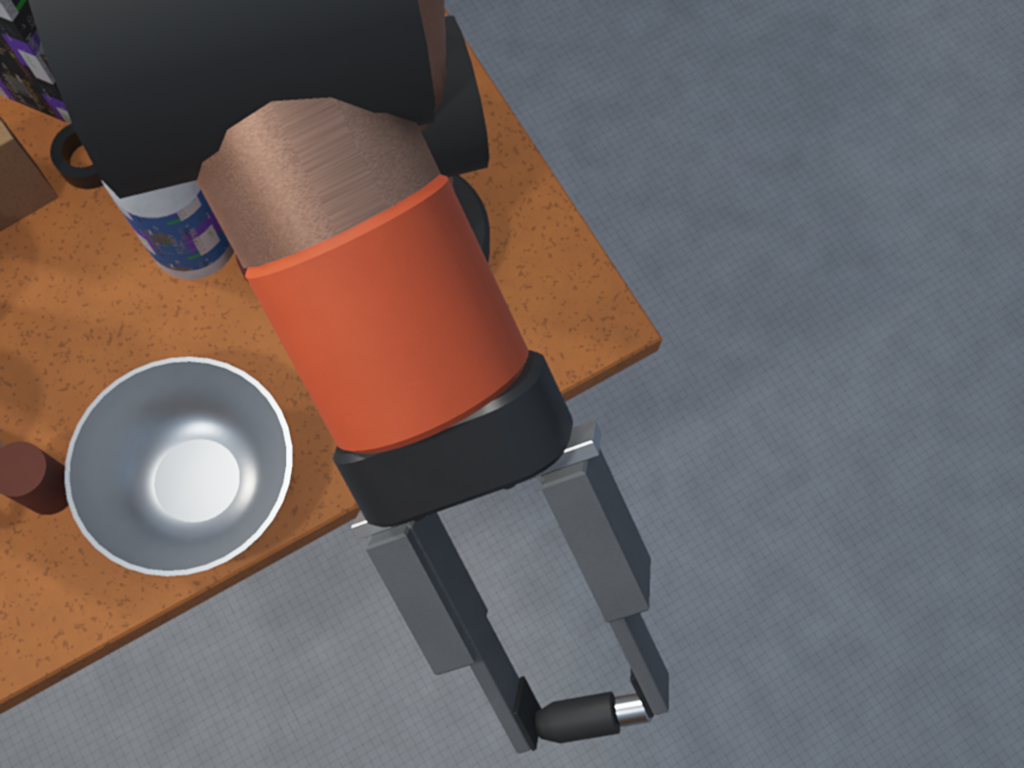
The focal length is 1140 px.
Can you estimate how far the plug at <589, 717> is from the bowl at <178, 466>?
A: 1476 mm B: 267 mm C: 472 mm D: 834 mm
C
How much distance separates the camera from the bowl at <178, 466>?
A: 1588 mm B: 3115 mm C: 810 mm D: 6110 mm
C
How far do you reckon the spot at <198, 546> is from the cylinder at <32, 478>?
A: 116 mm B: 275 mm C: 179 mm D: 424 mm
A
